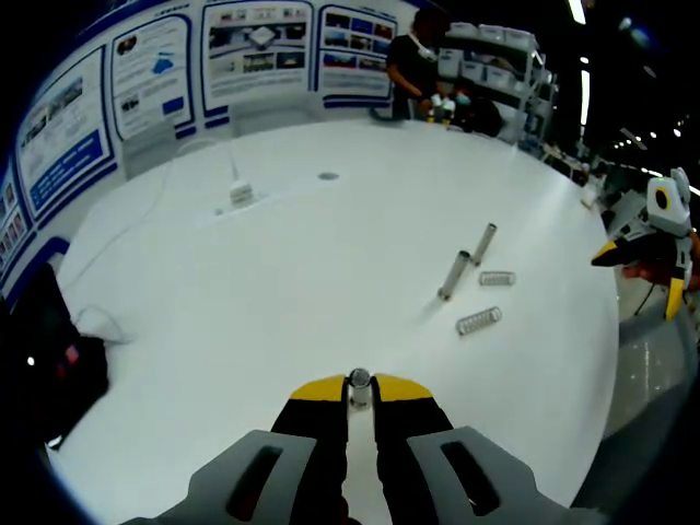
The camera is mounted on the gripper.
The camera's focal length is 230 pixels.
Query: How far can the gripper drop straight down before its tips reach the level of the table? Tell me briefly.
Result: The fingertips are 2.0 inches off the table.
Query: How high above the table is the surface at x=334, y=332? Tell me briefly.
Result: Relative to the table, the height of the surface at x=334, y=332 is 0.0 inches.
